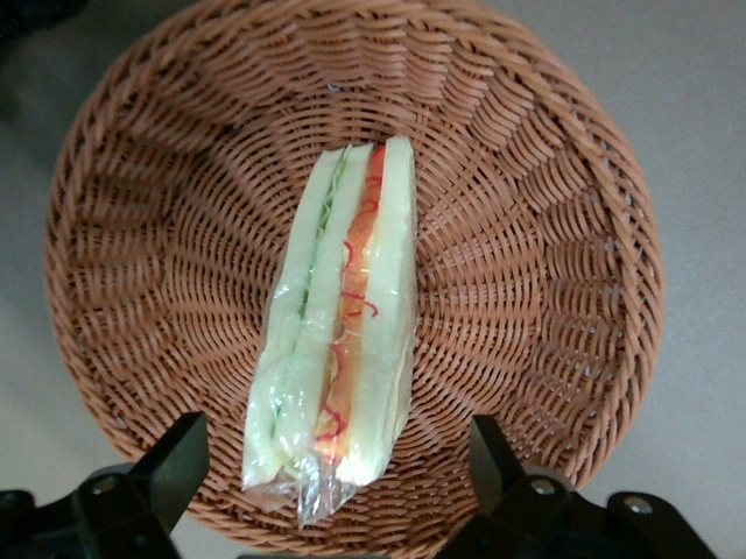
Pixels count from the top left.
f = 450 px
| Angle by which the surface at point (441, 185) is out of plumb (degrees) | 85 |
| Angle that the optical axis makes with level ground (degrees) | 74 |
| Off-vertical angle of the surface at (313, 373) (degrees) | 47 |
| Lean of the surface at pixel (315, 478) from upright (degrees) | 77 |
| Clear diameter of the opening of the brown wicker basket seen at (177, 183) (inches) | 10.8 |
